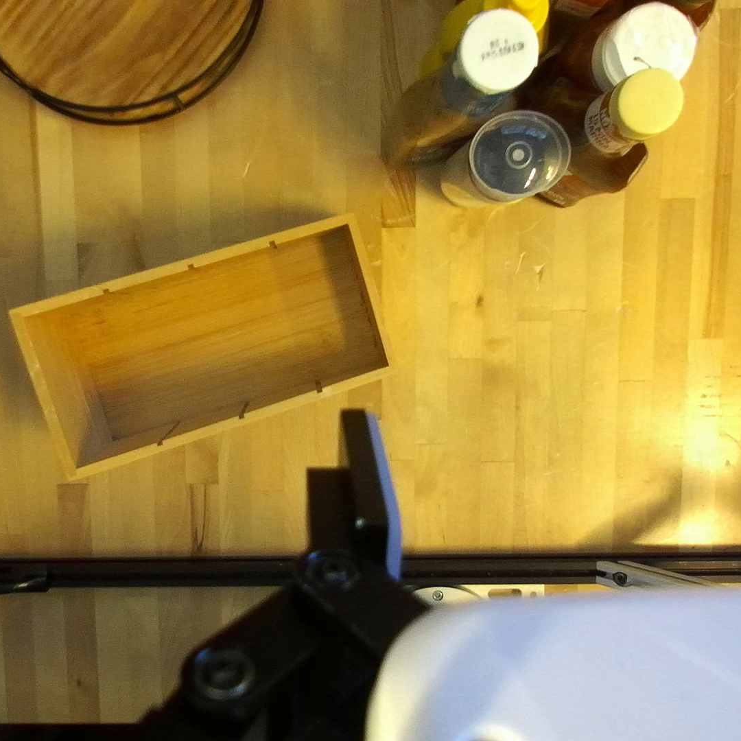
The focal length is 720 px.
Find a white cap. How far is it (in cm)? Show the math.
Pixel: (499, 40)
Endpoints: (457, 51), (538, 51)
Size in pixels = 538 − 457 = 81 px
True size ≈ 4.2 cm
Depth = focal length × true size ÷ size in pixels = 720 × 4.2 ÷ 81 = 37.3 cm
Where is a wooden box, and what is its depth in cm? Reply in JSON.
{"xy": [202, 343], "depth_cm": 60.2}
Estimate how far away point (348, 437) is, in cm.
13.3
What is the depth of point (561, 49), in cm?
48.9
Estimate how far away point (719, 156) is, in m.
0.58
